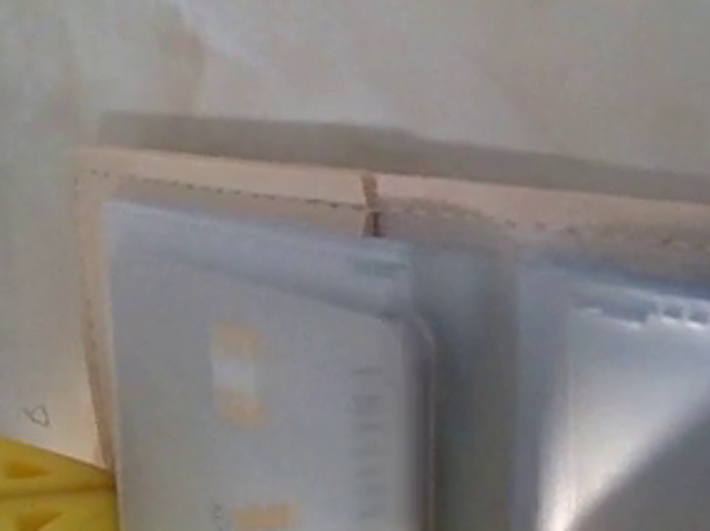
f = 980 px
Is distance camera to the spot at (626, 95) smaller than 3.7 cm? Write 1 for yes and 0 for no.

0

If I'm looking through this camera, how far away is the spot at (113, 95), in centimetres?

Approx. 13.9 cm

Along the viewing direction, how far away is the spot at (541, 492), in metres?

Approx. 0.084 m

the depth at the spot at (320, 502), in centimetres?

Approx. 10.3 cm

